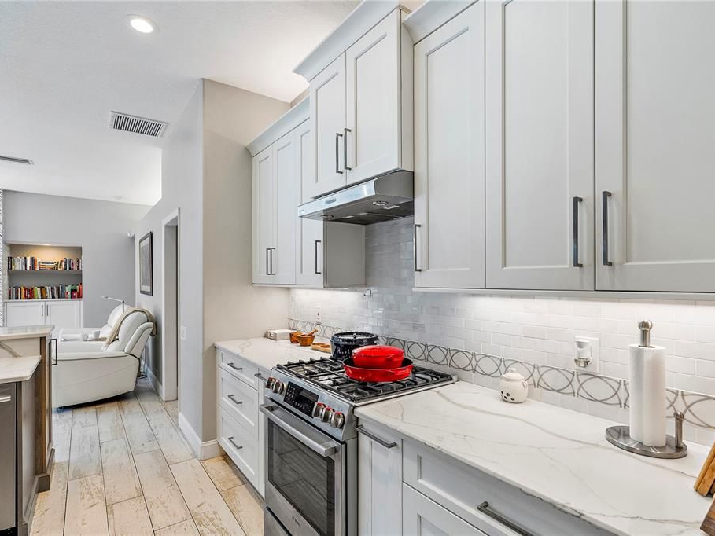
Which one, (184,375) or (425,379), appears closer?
(425,379)

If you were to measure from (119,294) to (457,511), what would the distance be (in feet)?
27.3

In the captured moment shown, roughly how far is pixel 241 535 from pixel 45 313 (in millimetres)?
7124

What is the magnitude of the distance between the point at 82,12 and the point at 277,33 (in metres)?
1.11

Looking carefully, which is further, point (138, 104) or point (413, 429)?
point (138, 104)

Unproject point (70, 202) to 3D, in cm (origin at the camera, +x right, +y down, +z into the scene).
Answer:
(-529, -121, 745)

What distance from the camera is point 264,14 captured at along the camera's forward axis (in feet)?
7.71

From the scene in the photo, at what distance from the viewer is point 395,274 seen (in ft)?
7.68

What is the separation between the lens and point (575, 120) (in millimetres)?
1161

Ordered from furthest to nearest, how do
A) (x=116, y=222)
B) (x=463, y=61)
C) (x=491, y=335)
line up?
(x=116, y=222), (x=491, y=335), (x=463, y=61)

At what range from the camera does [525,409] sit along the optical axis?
4.91ft

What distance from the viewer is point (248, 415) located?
2.55 meters

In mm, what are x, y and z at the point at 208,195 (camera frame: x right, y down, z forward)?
(-1141, -560, 3078)

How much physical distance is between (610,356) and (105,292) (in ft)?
28.2

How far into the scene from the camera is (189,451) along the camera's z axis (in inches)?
128

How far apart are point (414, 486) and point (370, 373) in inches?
22.0

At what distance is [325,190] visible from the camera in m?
2.15

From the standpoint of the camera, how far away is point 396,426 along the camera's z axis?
4.44ft

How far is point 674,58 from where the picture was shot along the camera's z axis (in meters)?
0.97

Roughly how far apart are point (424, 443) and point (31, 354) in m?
2.73

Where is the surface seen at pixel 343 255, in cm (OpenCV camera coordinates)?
(-9, -8, 248)

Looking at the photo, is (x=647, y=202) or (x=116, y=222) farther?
(x=116, y=222)

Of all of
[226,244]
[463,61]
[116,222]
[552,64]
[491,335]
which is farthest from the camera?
[116,222]
